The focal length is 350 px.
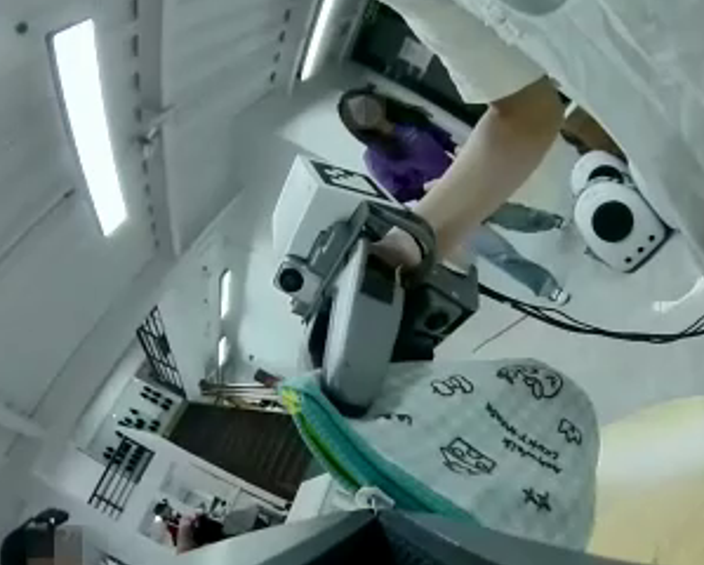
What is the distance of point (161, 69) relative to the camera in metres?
1.957

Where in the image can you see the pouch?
[519, 436]

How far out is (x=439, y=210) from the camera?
339 millimetres

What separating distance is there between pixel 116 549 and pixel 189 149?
11.106ft

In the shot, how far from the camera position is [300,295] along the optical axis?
26.3 cm

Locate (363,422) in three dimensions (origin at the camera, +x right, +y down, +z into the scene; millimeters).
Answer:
(5, 63, 151)

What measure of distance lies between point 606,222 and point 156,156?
115.39 inches

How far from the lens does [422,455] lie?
13.7 cm

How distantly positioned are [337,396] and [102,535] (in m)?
3.226

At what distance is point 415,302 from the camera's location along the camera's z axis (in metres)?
0.252

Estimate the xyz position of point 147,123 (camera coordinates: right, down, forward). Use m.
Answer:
(-1.294, -1.039, 2.067)

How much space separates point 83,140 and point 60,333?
1808 mm

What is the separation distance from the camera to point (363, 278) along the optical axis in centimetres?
20.0

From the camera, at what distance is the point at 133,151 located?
240.6cm

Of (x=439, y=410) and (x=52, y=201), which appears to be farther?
(x=52, y=201)

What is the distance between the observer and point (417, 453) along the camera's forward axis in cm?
13.8

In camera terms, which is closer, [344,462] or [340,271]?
[344,462]

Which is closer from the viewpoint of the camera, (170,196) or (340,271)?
(340,271)
